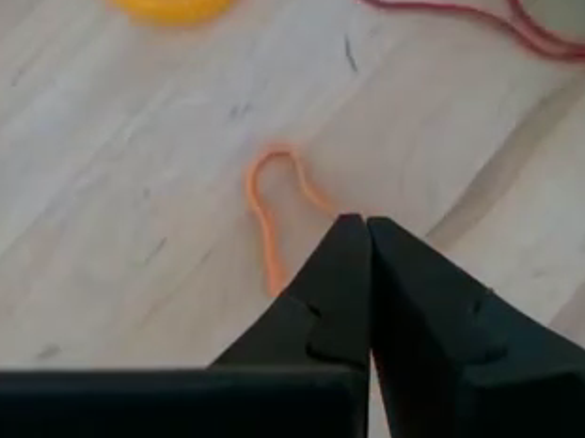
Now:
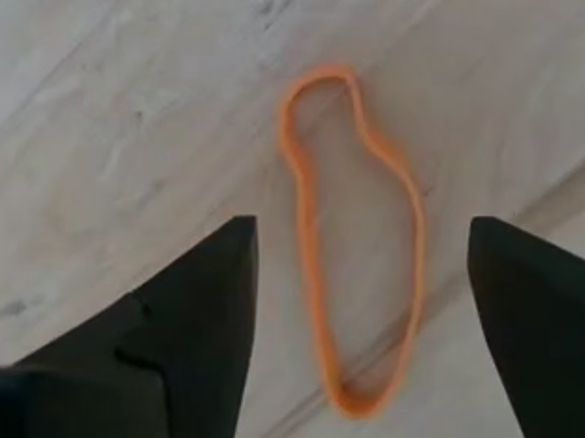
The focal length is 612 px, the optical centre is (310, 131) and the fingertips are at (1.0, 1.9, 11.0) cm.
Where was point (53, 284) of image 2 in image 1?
[82, 330]
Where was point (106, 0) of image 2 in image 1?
[123, 115]
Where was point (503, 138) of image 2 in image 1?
[402, 185]
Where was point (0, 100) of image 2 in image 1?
[45, 189]
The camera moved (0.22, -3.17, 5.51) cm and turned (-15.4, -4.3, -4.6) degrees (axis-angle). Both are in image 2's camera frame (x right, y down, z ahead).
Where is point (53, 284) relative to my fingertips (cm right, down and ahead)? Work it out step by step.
Same point in image 1: (82, 330)
Lens distortion: small
Without the rotation = (82, 330) rotated by (15.4, 4.3, 4.6) degrees = (134, 141)
Parallax in y = 141 − 284 = -143 px
Pixels from centre = 141 − 131 = 10 px
Depth = (focal length × move down − pixels from centre × move ahead) / parallax = (612 × (-3.17) − 10 × 5.51) / (-143) = (-1940.04 − 55.1) / (-143) = -1995.14 / (-143) = 14.0 cm
Right of the camera = (x − centre x) × depth / focal length = (53 − 310) × 14.0 / 612 = -5.9 cm
Down from the camera = (y − centre y) × depth / focal length = (284 − 131) × 14.0 / 612 = 3.5 cm
Offset = (right, down, depth) − fingertips = (-5.9, 3.5, 14.0) − (1.0, 1.9, 11.0) = (-6.9, 1.6, 3.0) cm
Between the fingers? no
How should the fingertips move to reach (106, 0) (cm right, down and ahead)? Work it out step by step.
Same point in image 1: (123, 115)
Lens distortion: small
Without the rotation = (123, 115) rotated by (15.4, 4.3, 4.6) degrees = (173, -67)
Parallax in x = 173 − 106 = 67 px
Pixels from centre = 173 − 310 = -137 px
Depth = (focal length × move right − pixels from centre × move ahead) / parallax = (612 × 0.22 − (-137) × 5.51) / 67 = (134.64 − (-754.87)) / 67 = 889.51 / 67 = 13.3 cm
Right of the camera = (x − centre x) × depth / focal length = (106 − 310) × 13.3 / 612 = -4.4 cm
Down from the camera = (y − centre y) × depth / focal length = (0 − 131) × 13.3 / 612 = -2.8 cm
Offset = (right, down, depth) − fingertips = (-4.4, -2.8, 13.3) − (1.0, 1.9, 11.0) = (-5.4, -4.7, 2.3) cm
Between the fingers? no
